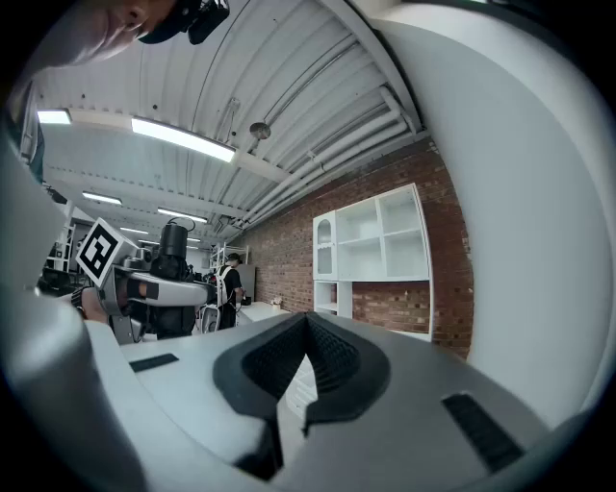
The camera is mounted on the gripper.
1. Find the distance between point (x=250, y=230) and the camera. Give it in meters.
3.835 meters
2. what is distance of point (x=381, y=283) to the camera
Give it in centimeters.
122.6 centimeters
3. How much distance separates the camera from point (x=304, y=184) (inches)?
74.3 inches
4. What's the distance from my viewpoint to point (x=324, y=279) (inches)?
51.8 inches
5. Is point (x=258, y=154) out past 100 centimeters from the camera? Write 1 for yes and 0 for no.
1
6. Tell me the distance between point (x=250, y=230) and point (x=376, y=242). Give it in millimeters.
3443 millimeters
